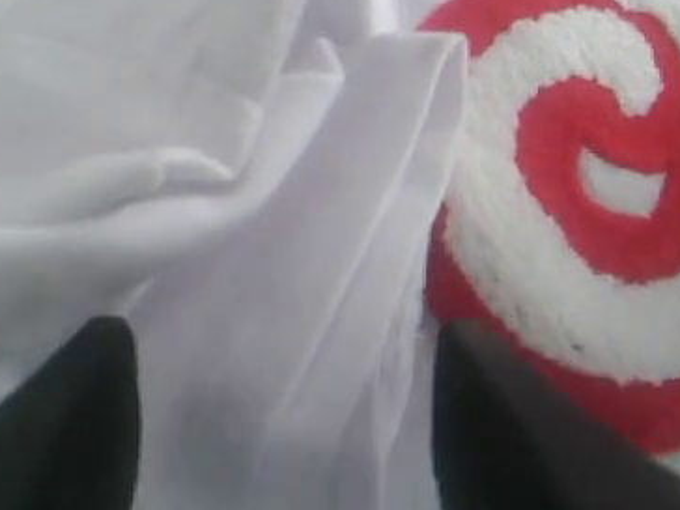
(1) Is the camera more than 310 mm away from the point at [565, 152]? Yes or no?
Solution: no
(2) What's the camera depth reading for the point at [243, 441]? Roughly is fine.
Solution: approximately 142 mm
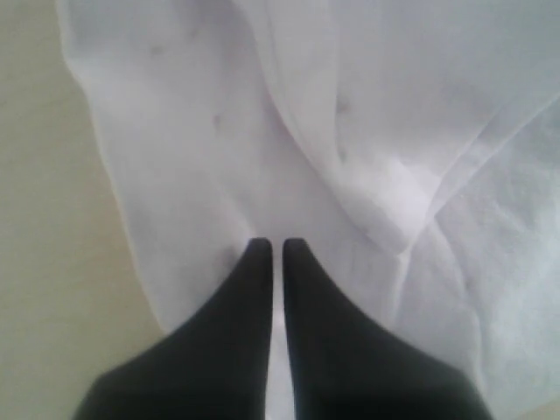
(3) Is the camera more than 200 mm away from the point at [44, 238]? Yes or no?
Solution: no
(4) What's the camera depth reading for the point at [202, 199]? Roughly is fine.
Solution: approximately 136 mm
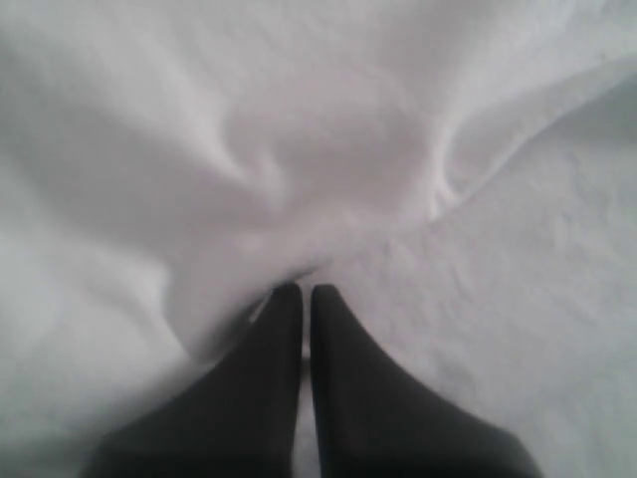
(5) Is the camera more than 200 mm away from the point at [77, 451]? Yes or no?
Solution: no
(6) What's the camera depth reading for the point at [133, 227]? Roughly is fine.
Solution: approximately 122 mm
